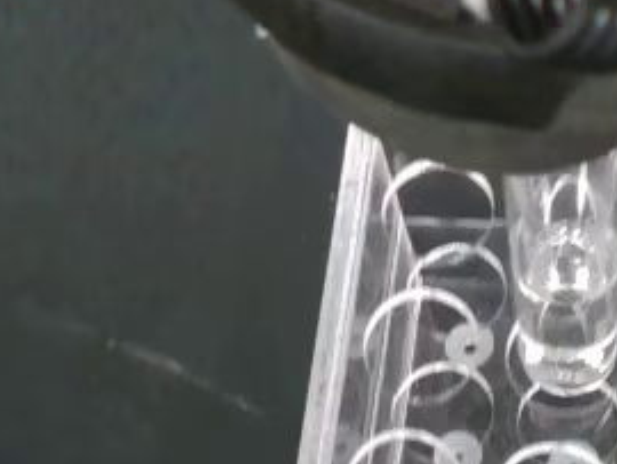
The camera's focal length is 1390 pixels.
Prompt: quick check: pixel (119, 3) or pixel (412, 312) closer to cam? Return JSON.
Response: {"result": "pixel (412, 312)"}

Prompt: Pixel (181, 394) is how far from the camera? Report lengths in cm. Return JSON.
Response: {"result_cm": 30.8}

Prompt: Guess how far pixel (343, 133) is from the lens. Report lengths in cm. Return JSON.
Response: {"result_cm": 32.7}

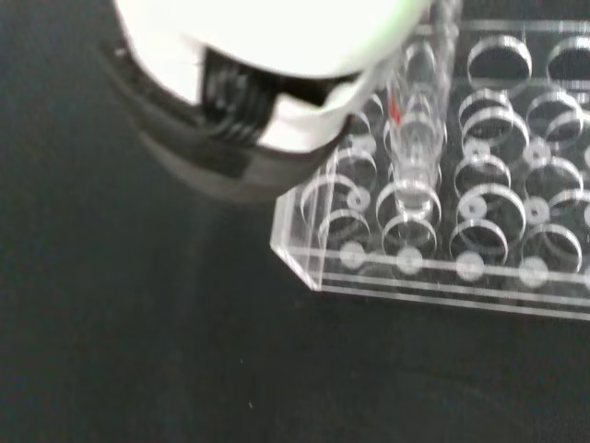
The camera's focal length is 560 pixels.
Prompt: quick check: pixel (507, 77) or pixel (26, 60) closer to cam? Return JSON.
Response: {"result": "pixel (507, 77)"}

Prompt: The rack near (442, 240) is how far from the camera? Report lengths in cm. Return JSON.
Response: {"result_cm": 23.4}

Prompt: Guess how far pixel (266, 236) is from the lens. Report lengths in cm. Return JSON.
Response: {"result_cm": 25.2}

